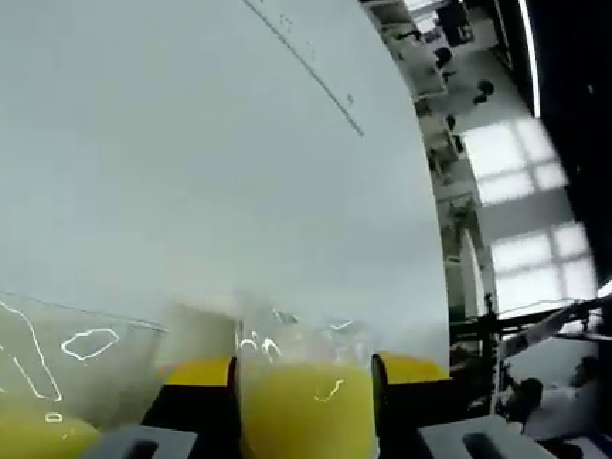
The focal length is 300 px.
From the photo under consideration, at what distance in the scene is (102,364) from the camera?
80 millimetres

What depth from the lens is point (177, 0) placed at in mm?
136

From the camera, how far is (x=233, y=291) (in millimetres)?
141

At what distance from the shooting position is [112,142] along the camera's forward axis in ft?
0.328

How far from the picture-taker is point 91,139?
92 mm

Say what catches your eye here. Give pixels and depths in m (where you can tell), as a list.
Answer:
- white table (160,119): 0.122 m
- yellow silicone block (305,424)

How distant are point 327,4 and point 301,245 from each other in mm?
432

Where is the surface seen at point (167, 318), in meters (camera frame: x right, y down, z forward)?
(-0.056, 0.036, 0.109)

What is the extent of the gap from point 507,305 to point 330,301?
463.6 cm

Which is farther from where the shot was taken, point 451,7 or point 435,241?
point 451,7

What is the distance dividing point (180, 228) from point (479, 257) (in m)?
4.813

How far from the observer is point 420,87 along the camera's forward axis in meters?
2.560

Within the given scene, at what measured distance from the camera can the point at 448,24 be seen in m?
2.476

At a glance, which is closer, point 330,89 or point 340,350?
point 340,350

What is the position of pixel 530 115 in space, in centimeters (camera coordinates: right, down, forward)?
(412.9, -205.0, 407.1)

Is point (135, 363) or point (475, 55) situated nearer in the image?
point (135, 363)

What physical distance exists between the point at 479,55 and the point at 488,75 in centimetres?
63.4

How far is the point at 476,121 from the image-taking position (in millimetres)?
4630
